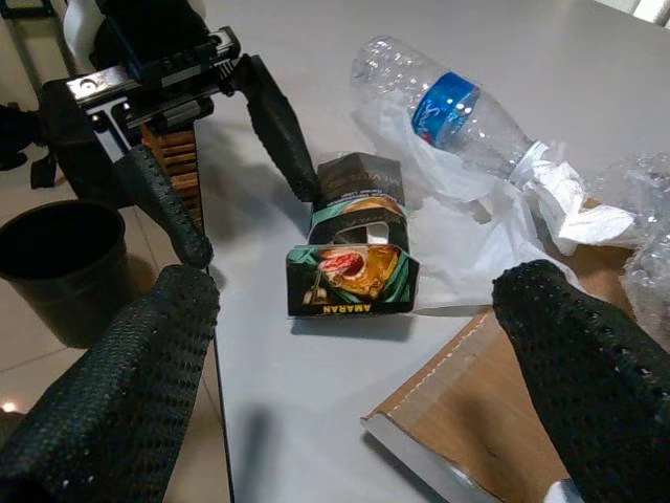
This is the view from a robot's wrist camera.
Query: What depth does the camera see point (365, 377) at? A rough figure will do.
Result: 153 millimeters.
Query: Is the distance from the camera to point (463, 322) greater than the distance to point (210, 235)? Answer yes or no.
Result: No.
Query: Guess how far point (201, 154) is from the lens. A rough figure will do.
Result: 259 millimeters.
